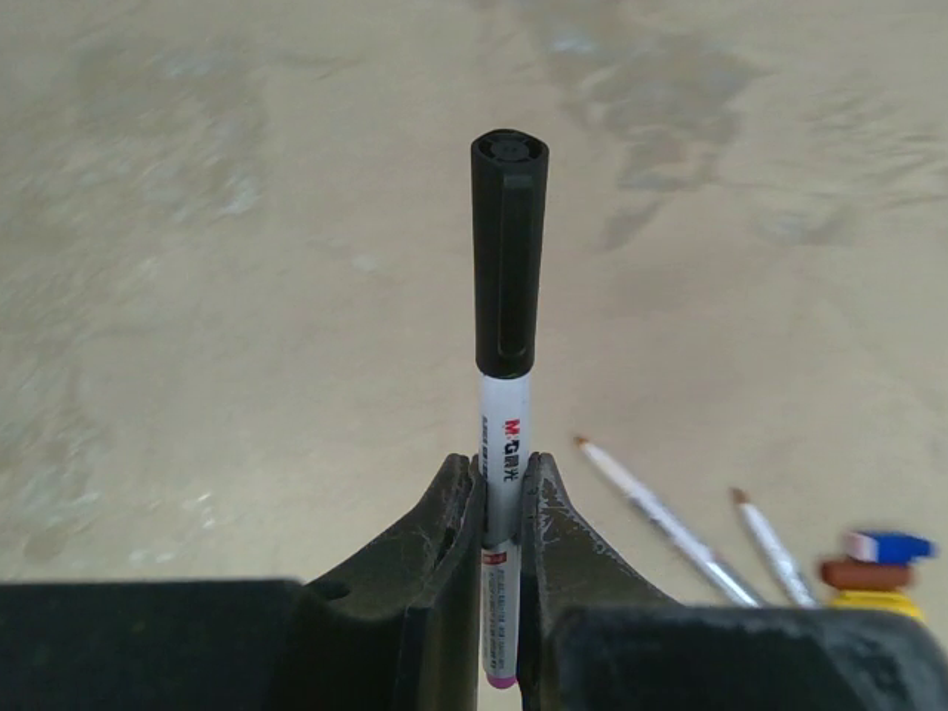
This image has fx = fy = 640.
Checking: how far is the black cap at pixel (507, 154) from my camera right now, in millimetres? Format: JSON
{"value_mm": 96}
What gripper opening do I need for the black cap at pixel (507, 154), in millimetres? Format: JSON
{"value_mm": 11}
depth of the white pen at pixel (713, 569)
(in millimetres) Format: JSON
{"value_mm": 284}
